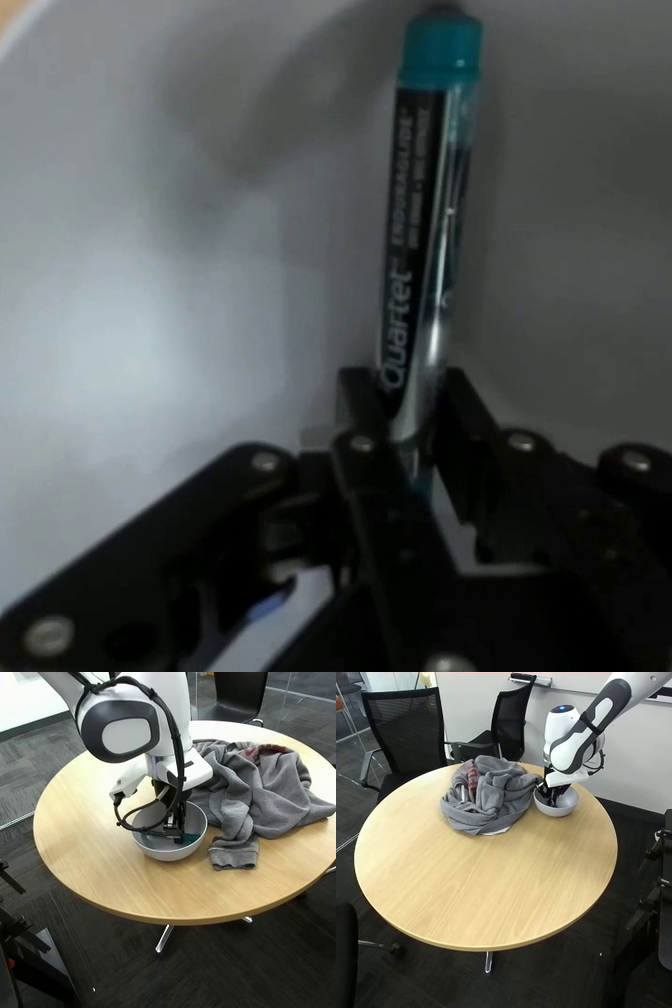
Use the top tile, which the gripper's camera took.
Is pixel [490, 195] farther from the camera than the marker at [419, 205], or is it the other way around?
Pixel [490, 195]
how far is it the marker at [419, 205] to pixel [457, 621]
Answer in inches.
3.2 in
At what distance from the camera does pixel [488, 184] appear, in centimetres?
15.8 cm
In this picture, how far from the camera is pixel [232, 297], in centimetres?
16.0 cm
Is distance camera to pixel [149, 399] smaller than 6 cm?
No
